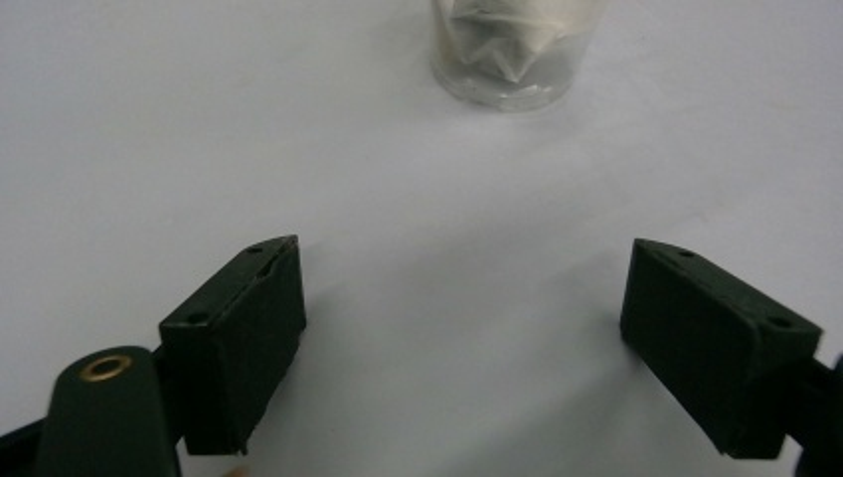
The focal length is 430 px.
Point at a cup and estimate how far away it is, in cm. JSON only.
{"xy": [521, 76], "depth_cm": 14.3}
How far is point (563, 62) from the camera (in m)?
0.15
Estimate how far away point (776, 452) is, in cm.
6.3
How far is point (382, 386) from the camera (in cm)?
9.9
